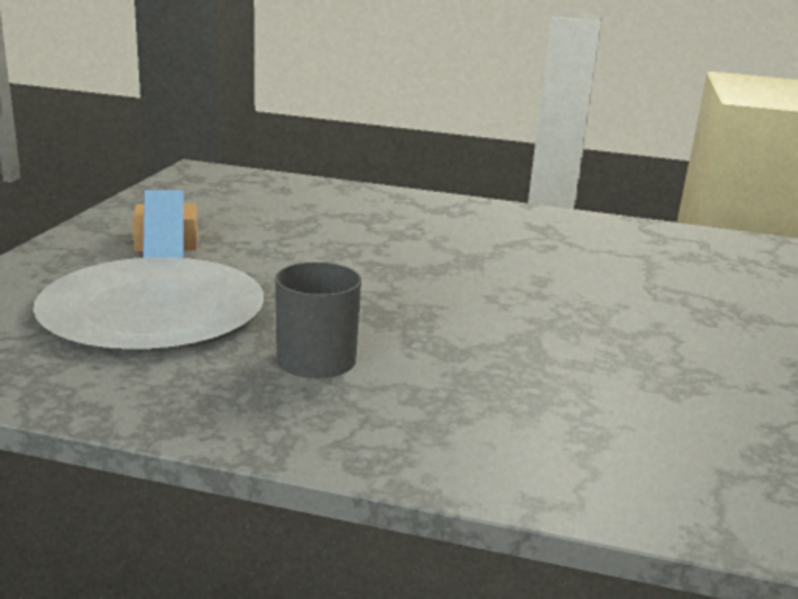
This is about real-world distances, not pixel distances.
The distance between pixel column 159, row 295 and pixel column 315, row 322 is 28.1 cm.
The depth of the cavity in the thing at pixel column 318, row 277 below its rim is 9.2 cm.
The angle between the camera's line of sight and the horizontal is 24 degrees.
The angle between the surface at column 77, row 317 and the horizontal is 14 degrees.
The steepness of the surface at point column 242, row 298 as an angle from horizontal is 8 degrees.
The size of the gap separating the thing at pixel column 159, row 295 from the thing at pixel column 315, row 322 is 5.6 cm.
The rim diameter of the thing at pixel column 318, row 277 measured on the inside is 8.5 cm.
